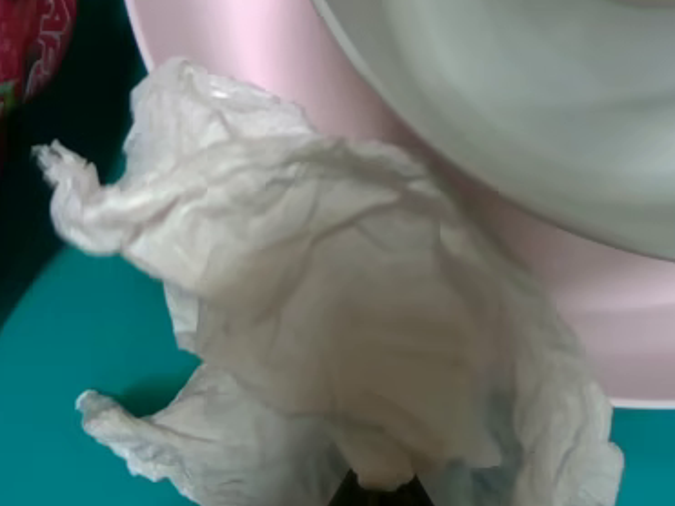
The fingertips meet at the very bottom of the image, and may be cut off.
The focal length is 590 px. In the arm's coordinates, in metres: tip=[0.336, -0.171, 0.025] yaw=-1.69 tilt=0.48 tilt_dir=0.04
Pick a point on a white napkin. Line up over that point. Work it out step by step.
White napkin: at (379, 339)
Where the gripper would land: (389, 453)
Offset right in the image ≈ -0.001 m
Offset up in the image ≈ 0.025 m
Image right, in the arm's axes = (cos(yaw), sin(yaw)) = (cos(-1.69), sin(-1.69)) = (-0.119, -0.993)
Image up, in the arm's axes = (-sin(yaw), cos(yaw)) = (0.993, -0.119)
Move = offset right × image right + offset up × image up = -0.001 × (-0.119, -0.993) + 0.025 × (0.993, -0.119) = (0.025, -0.002) m
Goal = tip + move = (0.336, -0.171) + (0.025, -0.002) = (0.361, -0.173) m
Length of the move = √(0.025² + (-0.002)²) = 0.025 m
Lined up before moving (within 0.02 m)? 0.025 ≥ 0.02, so no
